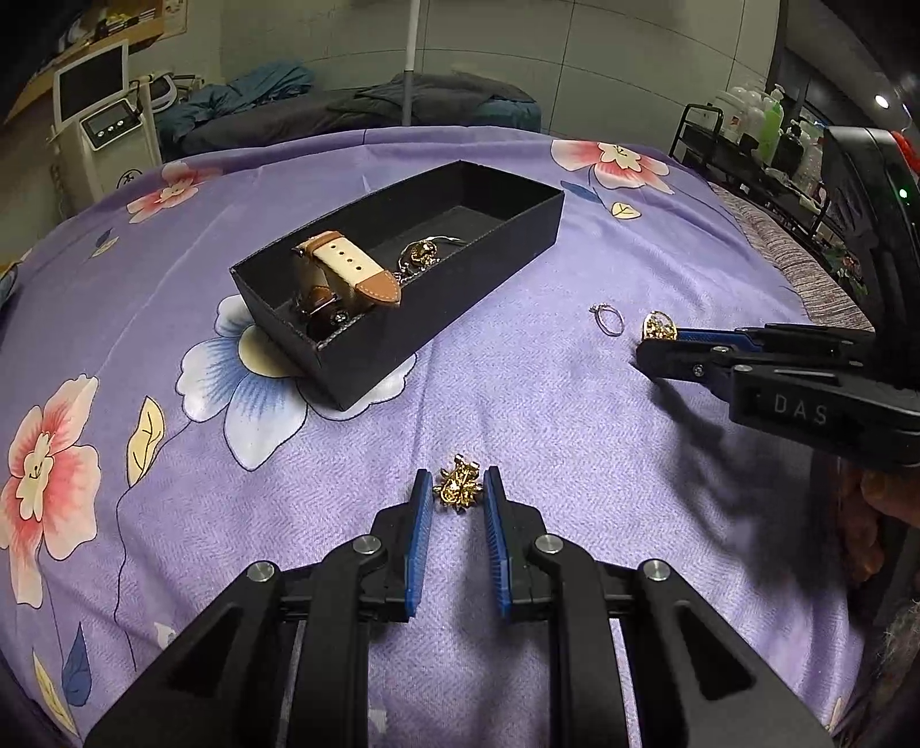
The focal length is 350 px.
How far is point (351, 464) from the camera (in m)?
0.133
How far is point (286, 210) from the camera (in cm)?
27.2
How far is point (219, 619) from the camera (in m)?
0.048
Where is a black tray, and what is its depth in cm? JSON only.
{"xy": [426, 203], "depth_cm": 24.2}
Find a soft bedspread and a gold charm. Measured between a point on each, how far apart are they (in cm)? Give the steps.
Soft bedspread: at (173, 455), depth ~ 12.4 cm
Gold charm: at (461, 487), depth ~ 12.5 cm
Offset across the image ~ 13.5 cm
Depth offset = 12.5 - 12.4 = 0.1 cm
Distance = sqrt(offset across the image**2 + depth offset**2) = sqrt(13.5**2 + 0.1**2) = 13.5 cm
